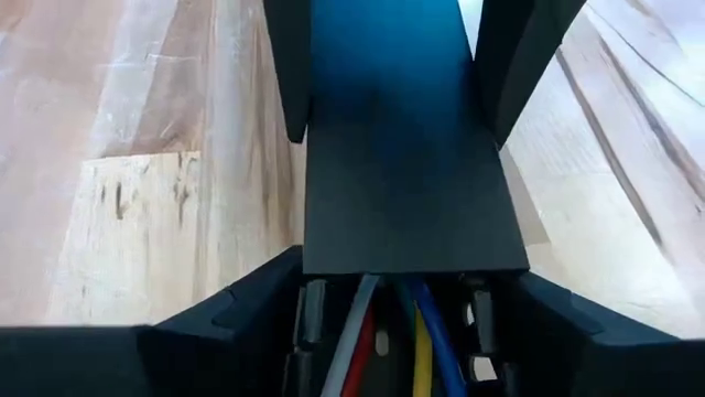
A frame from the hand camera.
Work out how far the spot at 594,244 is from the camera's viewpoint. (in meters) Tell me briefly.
It's 0.13 meters away.
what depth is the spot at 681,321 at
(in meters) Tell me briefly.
That's 0.12 meters.
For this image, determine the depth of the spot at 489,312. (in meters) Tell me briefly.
The camera is 0.09 meters from the spot at 489,312.
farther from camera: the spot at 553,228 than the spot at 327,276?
Yes
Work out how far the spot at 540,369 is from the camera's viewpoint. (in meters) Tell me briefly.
Its depth is about 0.07 meters.
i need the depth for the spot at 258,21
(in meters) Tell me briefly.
It's 0.19 meters away.
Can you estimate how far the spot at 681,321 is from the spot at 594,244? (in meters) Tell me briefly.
0.04 meters
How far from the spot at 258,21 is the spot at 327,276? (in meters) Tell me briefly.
Straight line: 0.16 meters.
